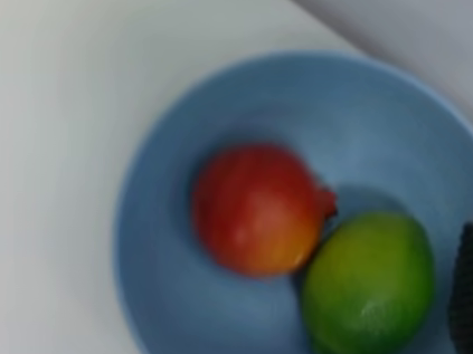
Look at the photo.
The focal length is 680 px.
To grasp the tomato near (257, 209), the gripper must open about 8.0cm.
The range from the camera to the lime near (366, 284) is 35.6cm.
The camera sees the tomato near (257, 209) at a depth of 37.4cm.
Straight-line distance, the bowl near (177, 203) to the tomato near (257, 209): 6.3cm.
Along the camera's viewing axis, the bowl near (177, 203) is 41.6cm out.
